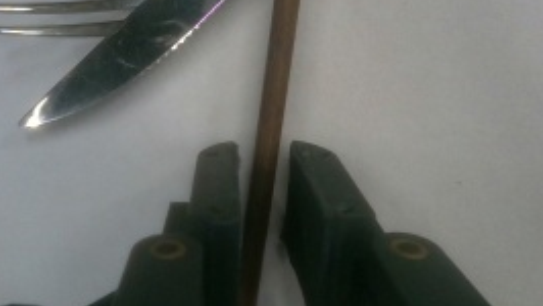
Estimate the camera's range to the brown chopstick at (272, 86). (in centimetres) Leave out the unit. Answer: 11
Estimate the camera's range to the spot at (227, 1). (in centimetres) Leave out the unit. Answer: 11
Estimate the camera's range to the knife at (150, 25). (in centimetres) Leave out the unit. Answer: 11
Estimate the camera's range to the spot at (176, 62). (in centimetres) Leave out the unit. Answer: 11
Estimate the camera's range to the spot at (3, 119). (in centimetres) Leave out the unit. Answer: 11
